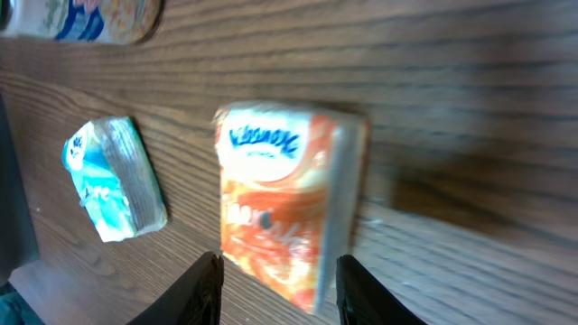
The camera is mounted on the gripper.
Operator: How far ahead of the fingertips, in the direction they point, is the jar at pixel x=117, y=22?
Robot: About 7.9 cm along the axis.
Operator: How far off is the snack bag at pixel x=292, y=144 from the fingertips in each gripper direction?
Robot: It's 0.2 cm to the right, 3.7 cm up and 1.6 cm forward.
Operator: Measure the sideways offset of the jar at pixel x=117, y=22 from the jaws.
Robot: Around 8.0 cm to the left.
